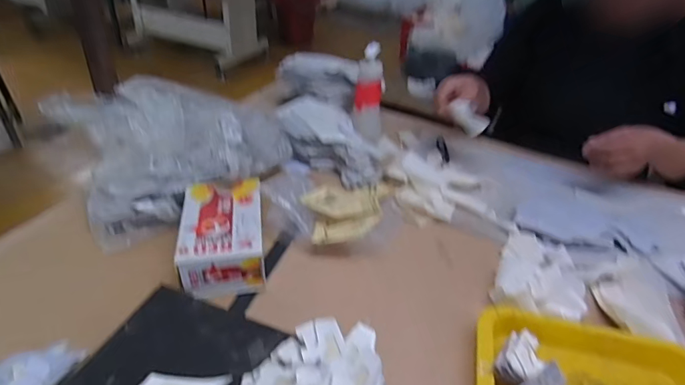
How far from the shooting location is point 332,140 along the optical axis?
81.2 centimetres

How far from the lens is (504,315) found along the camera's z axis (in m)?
0.559

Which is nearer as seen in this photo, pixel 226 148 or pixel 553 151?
pixel 226 148

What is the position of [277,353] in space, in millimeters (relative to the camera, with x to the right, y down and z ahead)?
(-68, 170, 492)

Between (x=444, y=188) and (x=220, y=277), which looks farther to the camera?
(x=444, y=188)

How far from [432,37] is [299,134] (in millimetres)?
1931

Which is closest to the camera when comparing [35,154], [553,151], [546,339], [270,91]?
[546,339]

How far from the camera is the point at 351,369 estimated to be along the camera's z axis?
0.457 meters

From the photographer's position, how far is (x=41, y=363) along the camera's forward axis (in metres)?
0.472

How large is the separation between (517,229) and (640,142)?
10.21 inches

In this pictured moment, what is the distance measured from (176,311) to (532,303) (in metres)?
0.439

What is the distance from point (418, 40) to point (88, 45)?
2.098 metres

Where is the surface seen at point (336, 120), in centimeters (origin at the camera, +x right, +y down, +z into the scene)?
(-1.1, -12.8, 81.9)

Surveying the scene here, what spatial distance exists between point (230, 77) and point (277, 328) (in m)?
2.473

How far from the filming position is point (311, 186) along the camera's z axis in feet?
2.479

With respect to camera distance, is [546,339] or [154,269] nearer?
[546,339]

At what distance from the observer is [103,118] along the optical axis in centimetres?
63.0

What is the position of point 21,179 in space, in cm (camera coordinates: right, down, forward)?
(-132.9, -5.4, 192.0)

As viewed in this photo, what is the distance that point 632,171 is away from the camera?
0.798 m

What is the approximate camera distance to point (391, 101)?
8.292ft

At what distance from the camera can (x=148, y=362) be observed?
1.627 feet

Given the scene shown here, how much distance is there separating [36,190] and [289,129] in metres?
1.660

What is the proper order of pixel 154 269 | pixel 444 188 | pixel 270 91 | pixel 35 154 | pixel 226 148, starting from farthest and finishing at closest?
pixel 35 154 → pixel 270 91 → pixel 444 188 → pixel 226 148 → pixel 154 269
